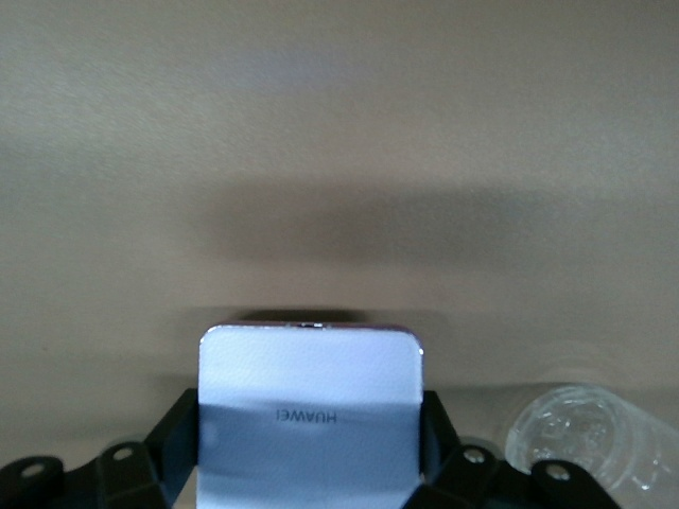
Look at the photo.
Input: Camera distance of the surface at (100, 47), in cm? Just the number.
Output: 13.7
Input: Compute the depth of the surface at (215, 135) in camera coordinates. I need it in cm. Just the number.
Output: 14.7
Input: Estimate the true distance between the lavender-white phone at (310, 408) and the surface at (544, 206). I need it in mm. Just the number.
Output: 120
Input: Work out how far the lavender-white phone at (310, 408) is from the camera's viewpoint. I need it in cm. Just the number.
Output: 13.1
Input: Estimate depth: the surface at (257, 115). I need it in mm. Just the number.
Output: 147
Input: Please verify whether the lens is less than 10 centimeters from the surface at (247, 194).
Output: no
